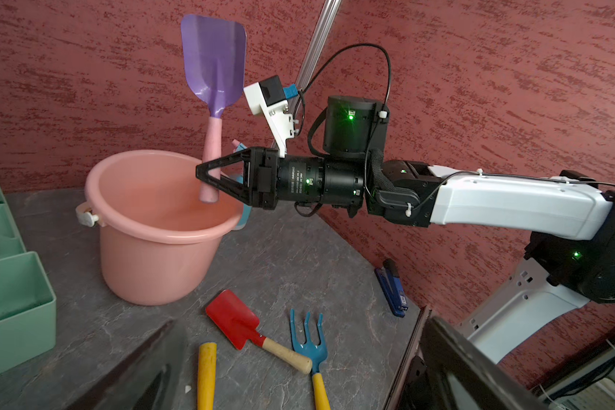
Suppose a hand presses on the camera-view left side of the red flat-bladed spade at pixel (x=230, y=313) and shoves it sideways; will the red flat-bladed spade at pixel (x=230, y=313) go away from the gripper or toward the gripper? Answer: toward the gripper
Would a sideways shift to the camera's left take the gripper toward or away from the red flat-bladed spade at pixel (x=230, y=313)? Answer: toward
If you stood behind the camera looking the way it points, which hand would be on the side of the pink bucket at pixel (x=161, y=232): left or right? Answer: left
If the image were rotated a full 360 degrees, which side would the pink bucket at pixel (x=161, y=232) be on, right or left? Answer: left
